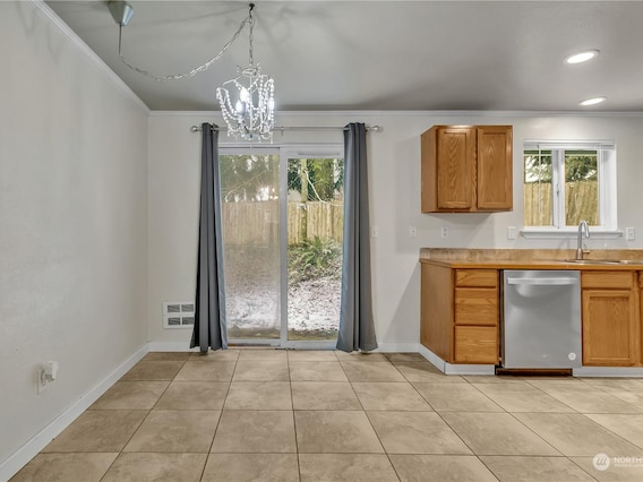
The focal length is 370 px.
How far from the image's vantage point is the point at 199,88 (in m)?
3.14

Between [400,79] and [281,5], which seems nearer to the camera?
[281,5]

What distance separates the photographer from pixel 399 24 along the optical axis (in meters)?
2.23

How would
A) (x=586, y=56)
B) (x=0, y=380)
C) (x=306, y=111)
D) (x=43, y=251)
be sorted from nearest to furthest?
(x=0, y=380) < (x=43, y=251) < (x=586, y=56) < (x=306, y=111)

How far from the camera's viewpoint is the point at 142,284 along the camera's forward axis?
3.54 m

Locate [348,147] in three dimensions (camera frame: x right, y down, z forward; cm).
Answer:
(27, -95, 373)

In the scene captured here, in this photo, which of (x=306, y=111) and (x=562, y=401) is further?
(x=306, y=111)

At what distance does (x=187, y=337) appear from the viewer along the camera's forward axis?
3732 millimetres

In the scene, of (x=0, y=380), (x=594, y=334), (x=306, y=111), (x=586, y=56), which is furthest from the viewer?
(x=306, y=111)

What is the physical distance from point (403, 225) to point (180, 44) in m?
2.55

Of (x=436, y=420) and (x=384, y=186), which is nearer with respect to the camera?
(x=436, y=420)

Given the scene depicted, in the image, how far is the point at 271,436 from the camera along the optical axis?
2.11 metres

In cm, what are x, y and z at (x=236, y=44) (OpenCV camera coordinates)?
(-57, -130, 243)

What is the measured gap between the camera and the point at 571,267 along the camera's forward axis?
3118mm

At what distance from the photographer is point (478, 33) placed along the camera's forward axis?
92.4 inches

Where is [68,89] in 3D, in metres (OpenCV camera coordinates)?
(-1.58, -0.94, 2.25)

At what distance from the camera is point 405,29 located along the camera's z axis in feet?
7.54

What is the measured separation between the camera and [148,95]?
3.28 metres

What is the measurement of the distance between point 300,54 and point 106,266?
84.1 inches

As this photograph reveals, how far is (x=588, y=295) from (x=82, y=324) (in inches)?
153

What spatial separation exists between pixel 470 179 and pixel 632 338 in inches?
73.9

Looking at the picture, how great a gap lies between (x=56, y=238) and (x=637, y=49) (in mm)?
3952

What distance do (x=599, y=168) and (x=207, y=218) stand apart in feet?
13.5
